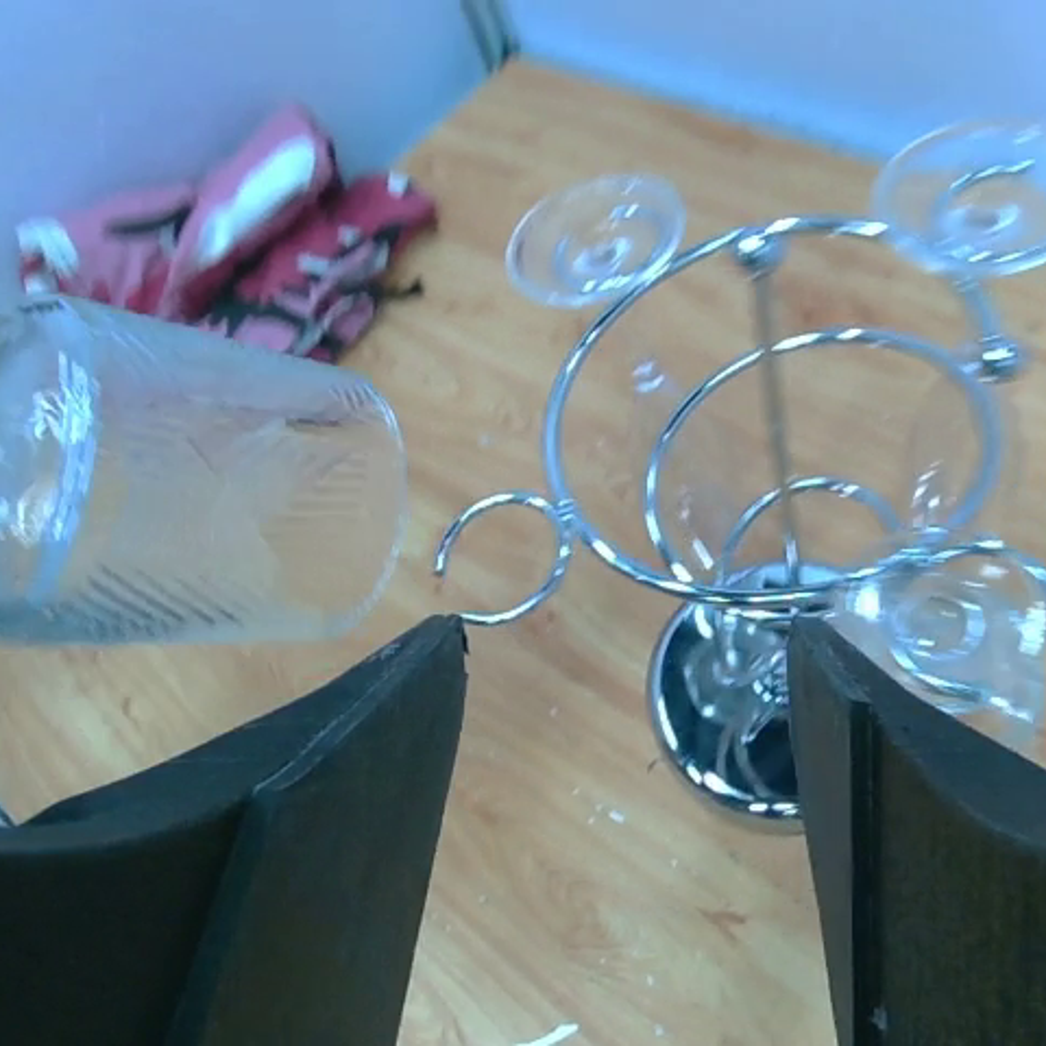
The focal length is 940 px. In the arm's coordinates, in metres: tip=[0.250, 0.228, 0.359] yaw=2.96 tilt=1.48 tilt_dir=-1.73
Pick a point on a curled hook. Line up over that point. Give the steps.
Curled hook: pixel (524, 500)
Spot straight below the gripper: (785, 982)
Offset right in the picture ≈ -0.138 m
Offset up in the picture ≈ 0.266 m
Picture right, in the arm's axes = (cos(yaw), sin(yaw)) = (cos(2.96), sin(2.96)) = (-0.984, 0.181)
Picture up, in the arm's axes = (-sin(yaw), cos(yaw)) = (-0.181, -0.984)
Move = offset right · picture right + offset up · picture up = -0.138 · (-0.984, 0.181) + 0.266 · (-0.181, -0.984) = (0.088, -0.287) m
New position = tip + move = (0.250, 0.228) + (0.088, -0.287) = (0.338, -0.059) m
Distance to move = √(0.088² + (-0.287)²) = 0.300 m
Lined up before the move (within 0.02 m)? 0.300 ≥ 0.02, so no
